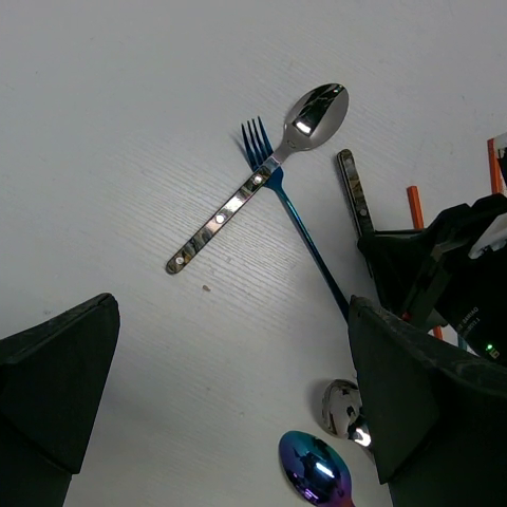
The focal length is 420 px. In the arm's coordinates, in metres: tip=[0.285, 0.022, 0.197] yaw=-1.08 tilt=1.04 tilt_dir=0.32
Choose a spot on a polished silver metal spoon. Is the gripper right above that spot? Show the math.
Polished silver metal spoon: at (342, 417)
Spot straight below the gripper: (178, 309)
Offset right in the picture ≈ 0.130 m
Offset up in the picture ≈ -0.086 m
Picture right, in the arm's axes = (cos(yaw), sin(yaw)) = (cos(-1.08), sin(-1.08)) = (0.471, -0.882)
Picture up, in the arm's axes = (-sin(yaw), cos(yaw)) = (0.882, 0.471)
Move = offset right × picture right + offset up × picture up = 0.130 × (0.471, -0.882) + (-0.086) × (0.882, 0.471) = (-0.015, -0.155) m
Goal = tip + move = (0.285, 0.022) + (-0.015, -0.155) = (0.270, -0.133) m
Distance to move = √((-0.015)² + (-0.155)²) = 0.156 m
Lined up (within 0.02 m)? 0.156 ≥ 0.02, so no
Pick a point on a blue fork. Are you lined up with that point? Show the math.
Blue fork: at (258, 150)
Spot straight below the gripper: (178, 309)
Offset right in the picture ≈ 0.064 m
Offset up in the picture ≈ 0.134 m
Picture right, in the arm's axes = (cos(yaw), sin(yaw)) = (cos(-1.08), sin(-1.08)) = (0.471, -0.882)
Picture up, in the arm's axes = (-sin(yaw), cos(yaw)) = (0.882, 0.471)
Move = offset right × picture right + offset up × picture up = 0.064 × (0.471, -0.882) + 0.134 × (0.882, 0.471) = (0.148, 0.007) m
Goal = tip + move = (0.285, 0.022) + (0.148, 0.007) = (0.433, 0.029) m
Distance to move = √(0.148² + 0.007²) = 0.148 m
Lined up (within 0.02 m)? 0.148 ≥ 0.02, so no
